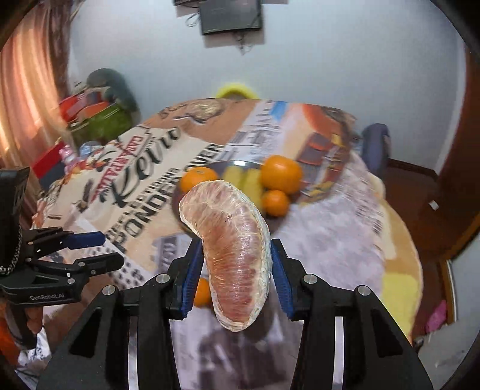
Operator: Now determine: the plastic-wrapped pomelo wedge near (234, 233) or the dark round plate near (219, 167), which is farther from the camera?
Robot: dark round plate
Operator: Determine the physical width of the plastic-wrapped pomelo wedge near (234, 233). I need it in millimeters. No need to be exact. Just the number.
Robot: 41
